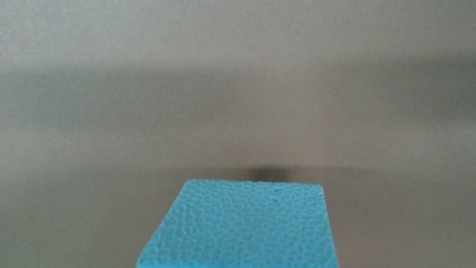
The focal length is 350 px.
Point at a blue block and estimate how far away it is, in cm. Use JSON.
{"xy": [237, 246], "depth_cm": 11.2}
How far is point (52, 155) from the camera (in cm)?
19.1
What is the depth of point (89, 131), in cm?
18.6
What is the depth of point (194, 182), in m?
0.15
